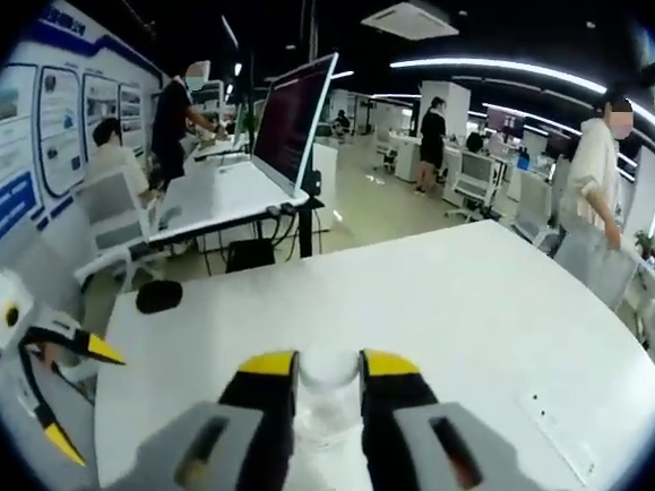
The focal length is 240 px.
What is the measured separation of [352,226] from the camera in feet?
7.826

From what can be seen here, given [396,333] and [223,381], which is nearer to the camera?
[223,381]

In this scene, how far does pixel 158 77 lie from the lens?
8.886ft

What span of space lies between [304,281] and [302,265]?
0.163 feet

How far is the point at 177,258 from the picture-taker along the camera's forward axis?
1713 millimetres

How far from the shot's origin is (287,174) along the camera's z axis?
0.388 metres

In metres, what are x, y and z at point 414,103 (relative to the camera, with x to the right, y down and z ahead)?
(1.960, -3.190, 4.406)

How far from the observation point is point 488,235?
65.0 cm

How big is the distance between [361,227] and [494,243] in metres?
1.784

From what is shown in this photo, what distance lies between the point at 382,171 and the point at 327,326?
177.93 inches

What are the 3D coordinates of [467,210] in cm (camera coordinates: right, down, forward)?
(175.9, -43.4, 259.9)

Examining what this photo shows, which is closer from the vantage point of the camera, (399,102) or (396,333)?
(396,333)

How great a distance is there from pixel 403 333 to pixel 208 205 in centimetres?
37.8

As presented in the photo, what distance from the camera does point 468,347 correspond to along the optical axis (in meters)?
0.303

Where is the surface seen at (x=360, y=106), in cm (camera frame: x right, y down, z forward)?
(80.6, -338.7, 508.1)

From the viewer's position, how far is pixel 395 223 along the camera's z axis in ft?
8.210

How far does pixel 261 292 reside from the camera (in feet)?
1.315

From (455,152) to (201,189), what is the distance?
303.7 cm

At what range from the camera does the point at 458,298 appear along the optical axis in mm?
404

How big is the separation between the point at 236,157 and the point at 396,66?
13.963 ft

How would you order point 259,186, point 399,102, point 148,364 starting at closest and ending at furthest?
1. point 148,364
2. point 259,186
3. point 399,102

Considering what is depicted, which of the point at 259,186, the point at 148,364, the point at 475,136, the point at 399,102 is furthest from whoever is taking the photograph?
the point at 399,102

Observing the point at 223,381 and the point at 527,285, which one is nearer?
the point at 223,381
